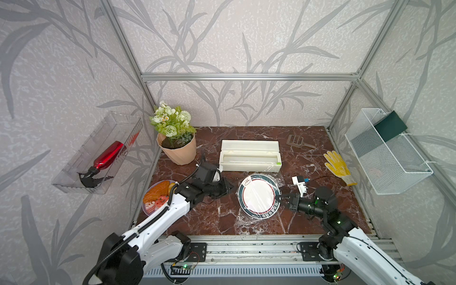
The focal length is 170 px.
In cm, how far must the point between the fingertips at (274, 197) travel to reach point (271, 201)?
2.5
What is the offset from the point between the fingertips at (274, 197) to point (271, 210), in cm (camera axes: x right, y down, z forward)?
-2.1, 4.5, -2.6
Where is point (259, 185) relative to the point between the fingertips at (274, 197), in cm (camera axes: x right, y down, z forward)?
-6.2, -4.6, 1.7
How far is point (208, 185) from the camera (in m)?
0.661
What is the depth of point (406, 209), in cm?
71.0
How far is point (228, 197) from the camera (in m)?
0.912
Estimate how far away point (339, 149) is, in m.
1.161
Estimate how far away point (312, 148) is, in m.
1.116
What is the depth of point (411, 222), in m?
0.692
